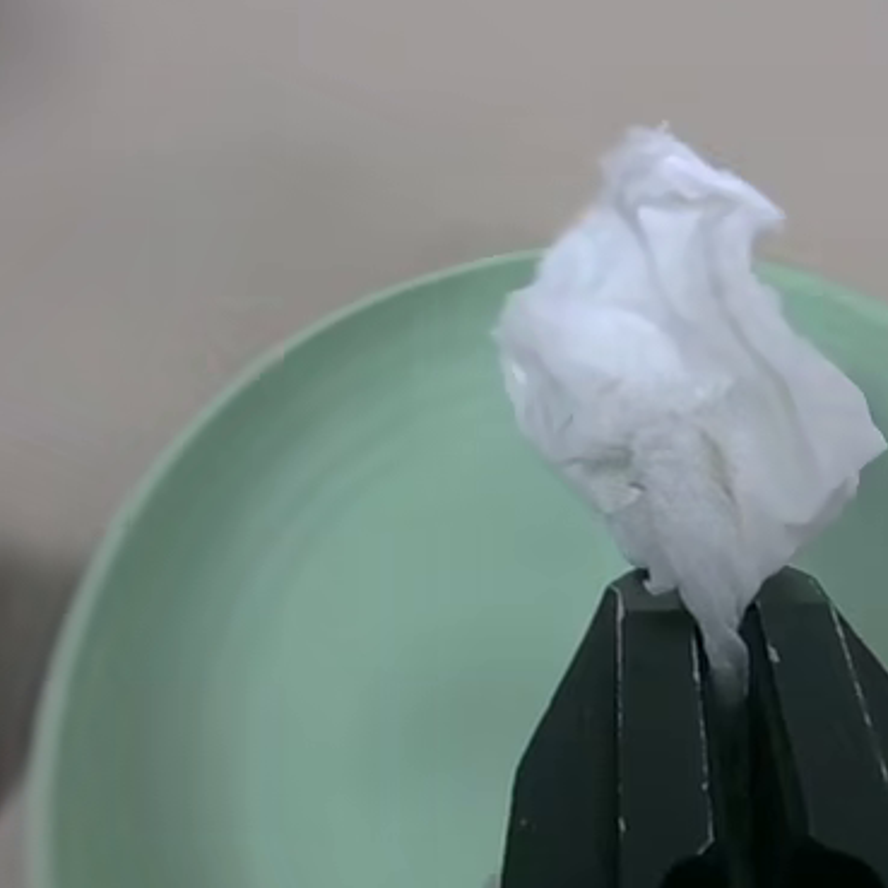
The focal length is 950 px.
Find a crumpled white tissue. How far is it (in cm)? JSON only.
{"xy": [682, 429], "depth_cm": 9.0}
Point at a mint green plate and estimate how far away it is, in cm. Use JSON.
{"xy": [304, 706], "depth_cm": 15.1}
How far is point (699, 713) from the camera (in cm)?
7.2
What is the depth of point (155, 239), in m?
0.193
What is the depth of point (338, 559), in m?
0.164
